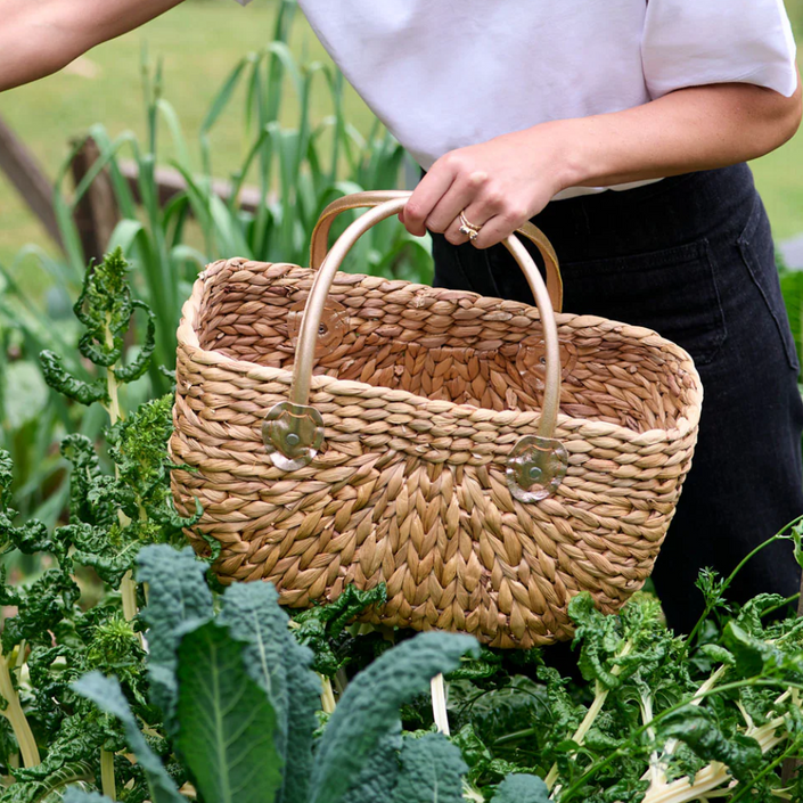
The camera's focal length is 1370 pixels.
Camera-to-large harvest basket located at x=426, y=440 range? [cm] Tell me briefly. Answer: About 107cm.
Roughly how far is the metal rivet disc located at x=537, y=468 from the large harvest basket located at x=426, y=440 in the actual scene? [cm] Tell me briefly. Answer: Roughly 9cm in a straight line.
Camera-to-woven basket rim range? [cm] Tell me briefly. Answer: Close to 106cm.
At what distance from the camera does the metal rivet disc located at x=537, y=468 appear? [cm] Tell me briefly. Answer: Looks like 106cm.
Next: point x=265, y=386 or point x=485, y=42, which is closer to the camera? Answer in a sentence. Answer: Point x=265, y=386 is in front.
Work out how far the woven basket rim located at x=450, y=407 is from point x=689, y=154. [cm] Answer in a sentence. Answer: I'd say 32cm.
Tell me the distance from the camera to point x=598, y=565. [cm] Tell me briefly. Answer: 110cm.
